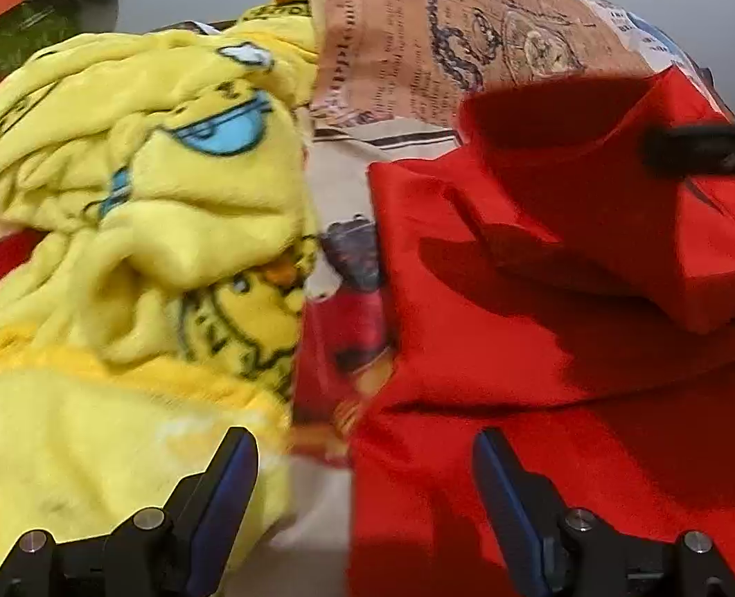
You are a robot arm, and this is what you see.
The yellow fleece blanket at (122, 298) has a depth from the camera of fifteen centimetres.
The surface at (562, 352) has a depth from the camera of twenty centimetres.
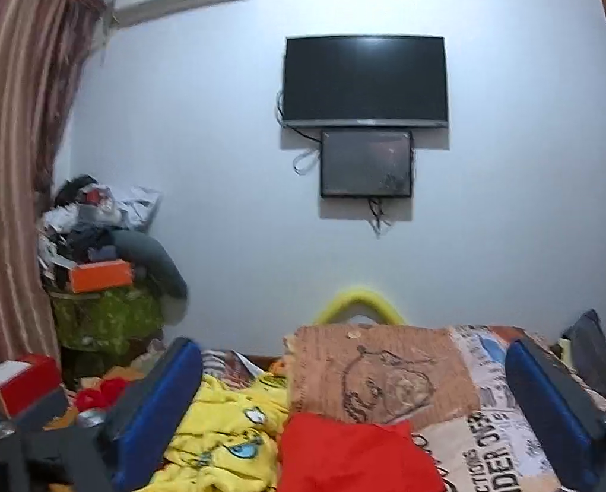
The red garment at (354, 473) has a depth from the camera of forty-nine centimetres.
The surface at (421, 266) has a depth from the camera of one hundred fifty-eight centimetres.
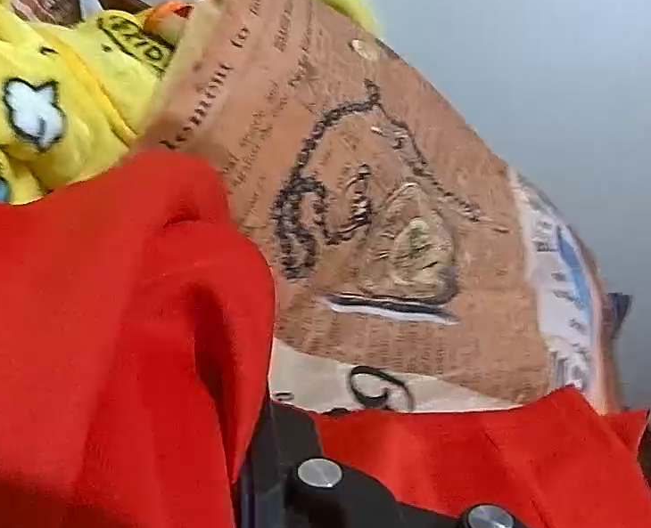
The surface at (351, 61) has a depth from the camera of forty-nine centimetres.
The surface at (514, 250) has a depth from the camera of fifty-nine centimetres.
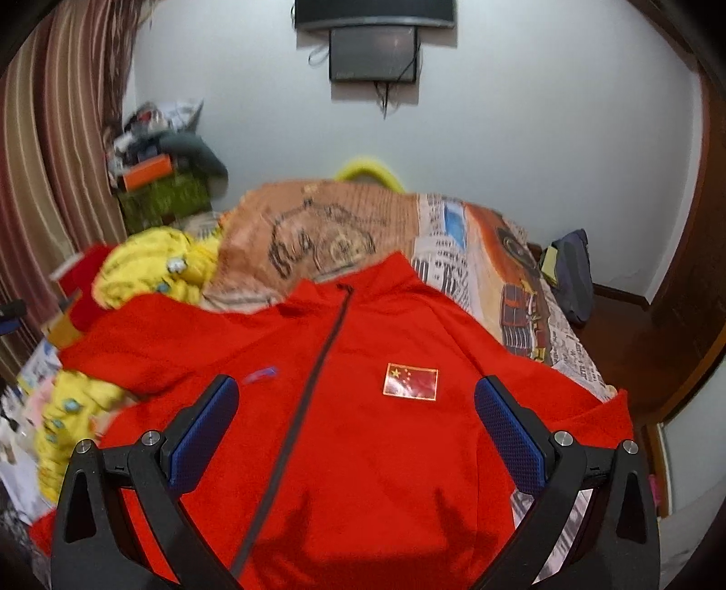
The bed at (522, 282) has a depth from the camera of fifty centimetres.
The surface at (582, 227) has a depth from the camera of one hundred fourteen centimetres.
